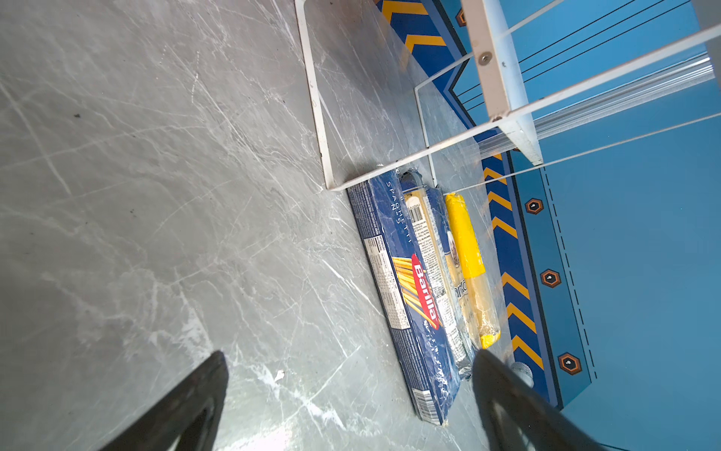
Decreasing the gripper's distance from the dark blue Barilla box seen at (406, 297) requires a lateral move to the right.
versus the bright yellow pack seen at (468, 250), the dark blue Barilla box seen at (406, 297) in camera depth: closer
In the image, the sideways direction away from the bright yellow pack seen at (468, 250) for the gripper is left.
